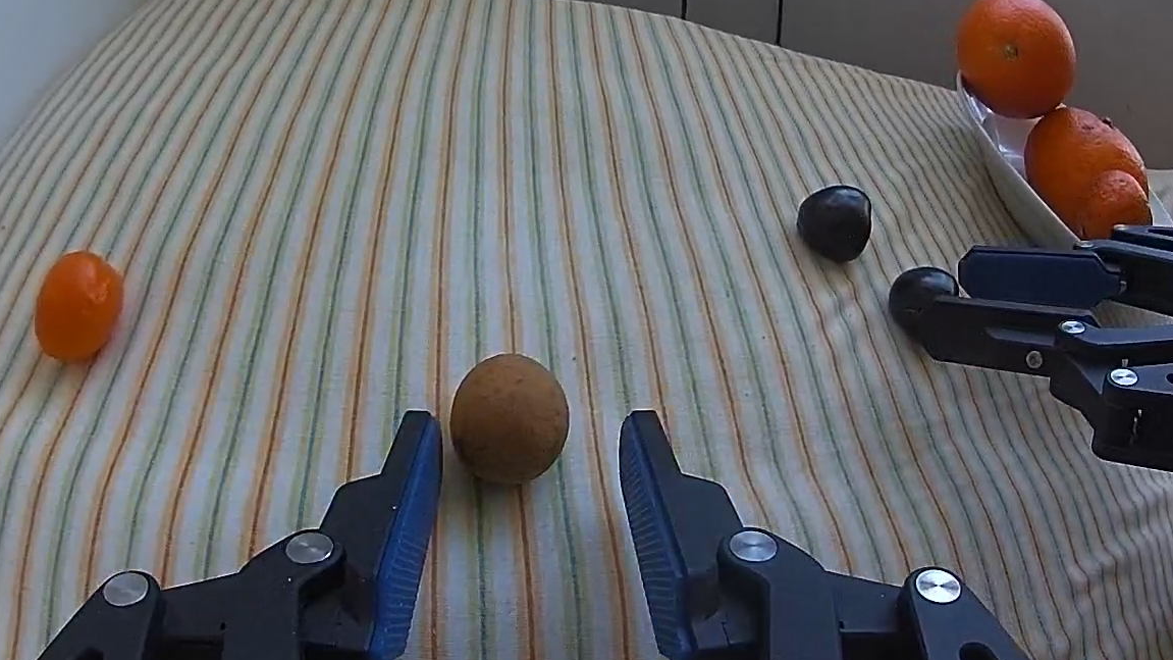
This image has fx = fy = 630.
Exceeds 1 cm in width: the round brown fruit?
Answer:
Yes
The round brown fruit @ [511, 418] from the small orange citrus @ [77, 305], distance? Roughly is fine.
Answer:
11 cm
How far is the striped cloth from where the picture was taken? Roughly is fine.
Answer:
19 cm
Looking at this photo, what's the depth of the small orange citrus? Roughly is fine.
Answer:
12 cm
I'd like the distance from the camera to the round brown fruit. Roughly is fine.
Answer:
12 cm
